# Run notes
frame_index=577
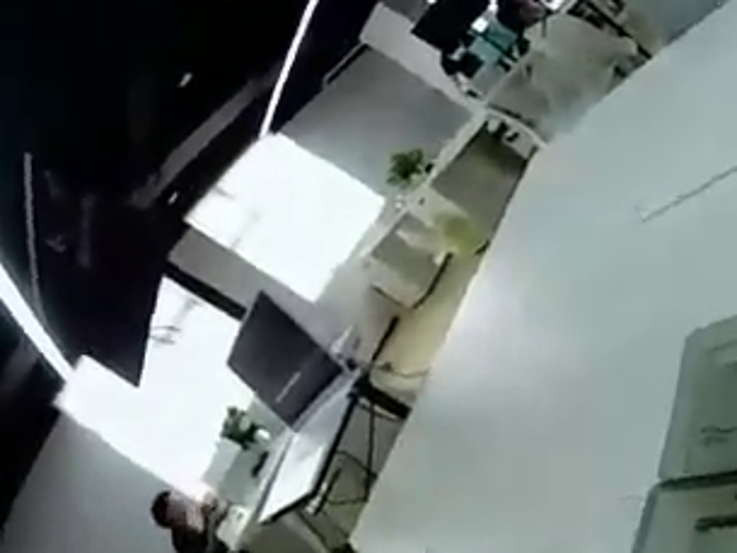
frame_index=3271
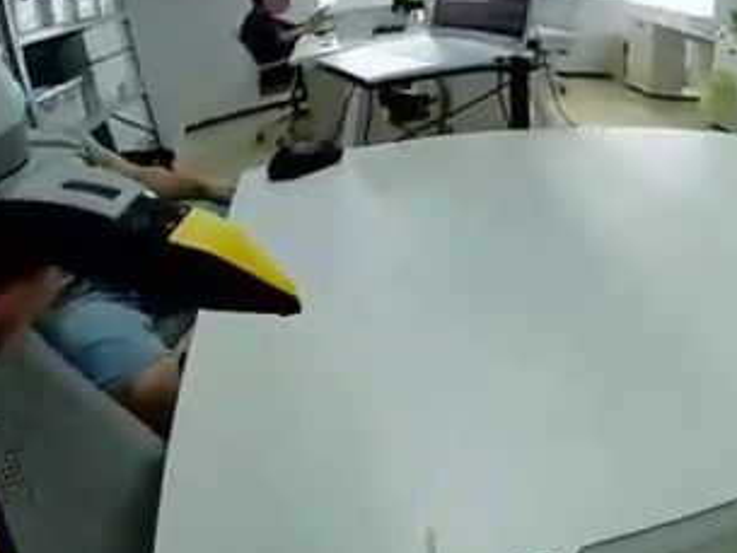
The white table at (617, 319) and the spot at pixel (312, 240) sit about 0.3 metres from each other.
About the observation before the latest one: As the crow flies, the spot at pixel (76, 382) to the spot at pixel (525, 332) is 4.4 metres.
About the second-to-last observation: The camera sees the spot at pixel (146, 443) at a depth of 3.9 metres.
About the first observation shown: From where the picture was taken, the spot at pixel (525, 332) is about 0.7 metres away.
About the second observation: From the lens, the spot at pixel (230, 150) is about 3.9 metres away.
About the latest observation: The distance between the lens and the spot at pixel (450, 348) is 0.3 metres.
